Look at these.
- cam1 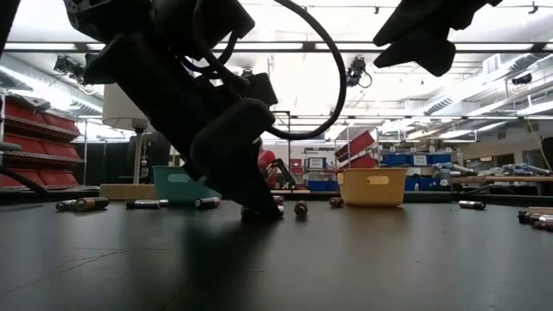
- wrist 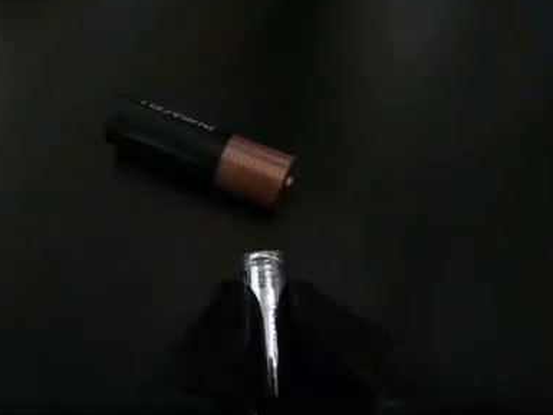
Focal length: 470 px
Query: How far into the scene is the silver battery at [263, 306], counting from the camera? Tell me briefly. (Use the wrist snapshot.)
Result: The distance from the camera to the silver battery at [263, 306] is 92 millimeters.
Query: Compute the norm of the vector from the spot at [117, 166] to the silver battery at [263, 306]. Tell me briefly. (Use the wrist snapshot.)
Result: The distance of the spot at [117, 166] from the silver battery at [263, 306] is about 43 millimeters.
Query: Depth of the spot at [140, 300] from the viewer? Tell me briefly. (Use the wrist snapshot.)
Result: The spot at [140, 300] has a depth from the camera of 86 millimeters.
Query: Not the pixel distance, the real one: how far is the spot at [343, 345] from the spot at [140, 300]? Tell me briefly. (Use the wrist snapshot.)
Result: Measured in 3D, the distance from the spot at [343, 345] to the spot at [140, 300] is 38 millimeters.
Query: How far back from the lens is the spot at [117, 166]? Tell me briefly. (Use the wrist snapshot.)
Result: The spot at [117, 166] has a depth from the camera of 97 millimeters.
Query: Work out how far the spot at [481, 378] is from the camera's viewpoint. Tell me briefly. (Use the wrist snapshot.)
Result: The spot at [481, 378] lies at roughly 88 millimeters from the camera.
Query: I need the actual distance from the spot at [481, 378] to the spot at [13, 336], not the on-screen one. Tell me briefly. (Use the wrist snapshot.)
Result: Going straight from the spot at [481, 378] to the spot at [13, 336] covers 87 millimeters.
